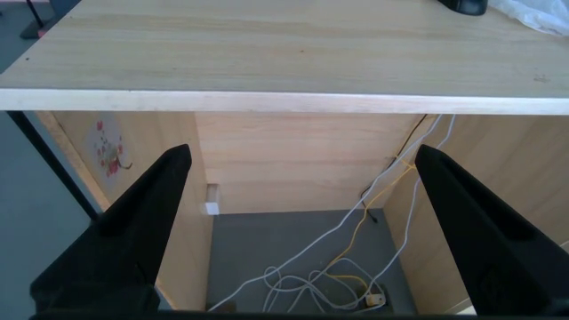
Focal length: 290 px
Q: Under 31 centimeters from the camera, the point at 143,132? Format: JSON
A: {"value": false}
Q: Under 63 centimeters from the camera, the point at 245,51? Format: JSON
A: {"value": true}
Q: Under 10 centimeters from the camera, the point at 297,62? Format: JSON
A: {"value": false}
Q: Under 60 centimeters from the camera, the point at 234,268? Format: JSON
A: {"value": false}
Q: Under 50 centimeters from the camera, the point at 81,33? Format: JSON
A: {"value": true}
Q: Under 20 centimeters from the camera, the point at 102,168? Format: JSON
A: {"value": false}
